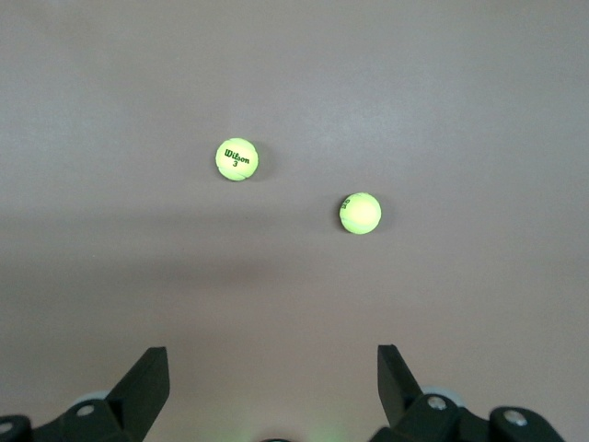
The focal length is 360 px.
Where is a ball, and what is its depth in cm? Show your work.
Position in the image: (236, 158)
Endpoints: (215, 159), (258, 159)
Size in pixels = 258 − 215 = 43 px
Actual size ≈ 6.7 cm
Distance = focal length × actual size ÷ size in pixels = 360 × 6.7 ÷ 43 = 56.1 cm
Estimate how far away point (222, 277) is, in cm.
65.6
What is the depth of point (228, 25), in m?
0.582
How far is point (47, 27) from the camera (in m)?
0.582
